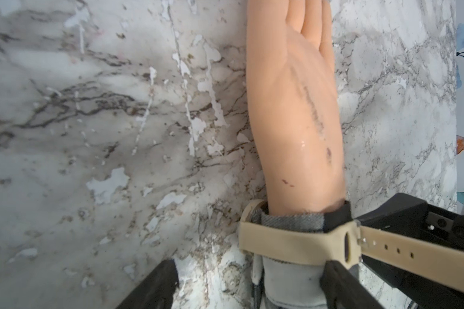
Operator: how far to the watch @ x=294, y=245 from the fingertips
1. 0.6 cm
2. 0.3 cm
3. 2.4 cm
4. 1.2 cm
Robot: 3
